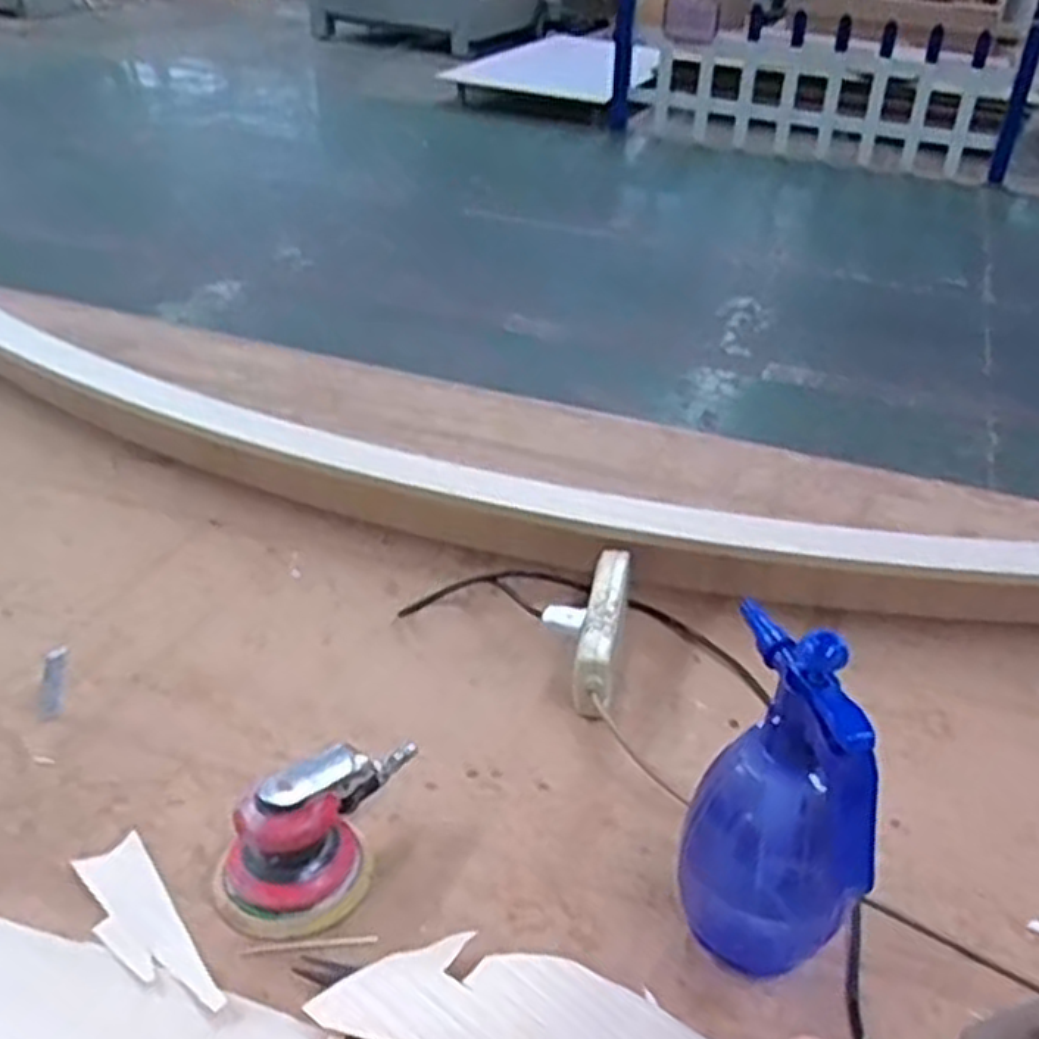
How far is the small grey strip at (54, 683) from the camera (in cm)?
94.2
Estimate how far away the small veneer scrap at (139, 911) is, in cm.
73.6
